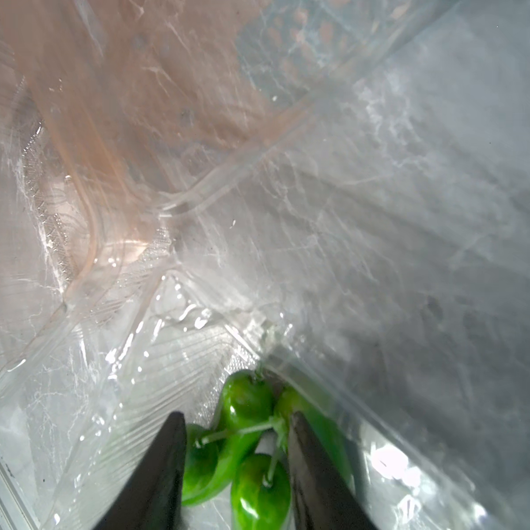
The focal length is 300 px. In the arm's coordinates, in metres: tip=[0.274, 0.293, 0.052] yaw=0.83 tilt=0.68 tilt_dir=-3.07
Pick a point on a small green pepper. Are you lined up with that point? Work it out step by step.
Small green pepper: at (245, 405)
Spot straight below the gripper: (275, 392)
Offset right in the picture: about -0.009 m
Offset up in the picture: about -0.002 m
Picture right, in the arm's axes = (cos(yaw), sin(yaw)) = (cos(0.83), sin(0.83)) = (0.675, 0.738)
Picture up, in the arm's axes = (-sin(yaw), cos(yaw)) = (-0.738, 0.675)
Move = offset right * picture right + offset up * picture up = -0.009 * (0.675, 0.738) + (-0.002) * (-0.738, 0.675) = (-0.005, -0.008) m
New position = tip + move = (0.274, 0.293) + (-0.005, -0.008) = (0.269, 0.285) m
Distance to move = sqrt((-0.005)^2 + (-0.008)^2) = 0.009 m
Lined up (within 0.02 m)? 0.009 < 0.02, so yes
